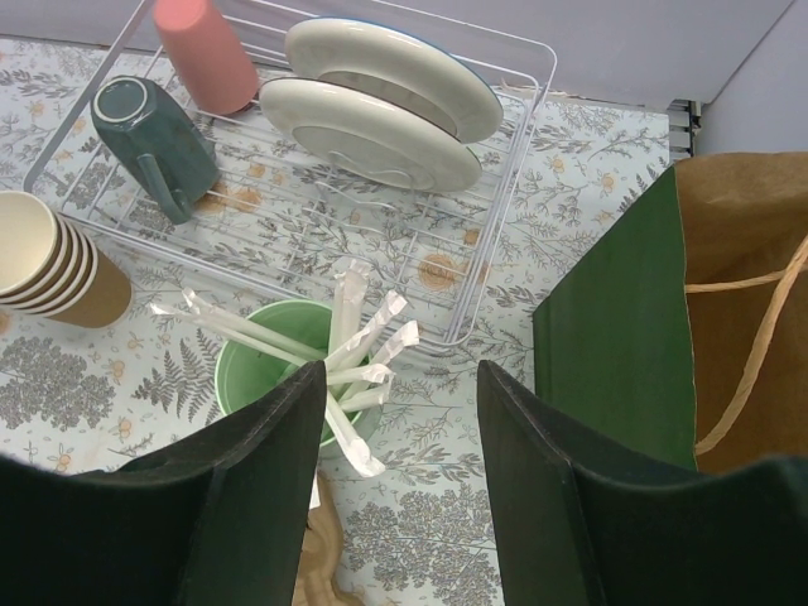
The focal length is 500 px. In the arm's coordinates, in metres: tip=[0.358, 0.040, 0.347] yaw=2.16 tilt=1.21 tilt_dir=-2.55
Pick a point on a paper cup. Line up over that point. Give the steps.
Paper cup: pixel (29, 226)
Where the gripper would land: (406, 447)
Offset right in the image ~ -0.290 m
Offset up in the image ~ 0.151 m
Image right, in the arm's axes = (cos(yaw), sin(yaw)) = (cos(2.16), sin(2.16)) = (-0.556, 0.831)
Image up, in the arm's axes = (-sin(yaw), cos(yaw)) = (-0.831, -0.556)
Move = offset right * image right + offset up * image up = -0.290 * (-0.556, 0.831) + 0.151 * (-0.831, -0.556) = (0.036, -0.325) m
Target = tip + move = (0.358, 0.040) + (0.036, -0.325) = (0.394, -0.285) m
Distance to move = sqrt(0.036**2 + (-0.325)**2) = 0.327 m
Already lined up (within 0.02 m)? 0.327 >= 0.02, so no
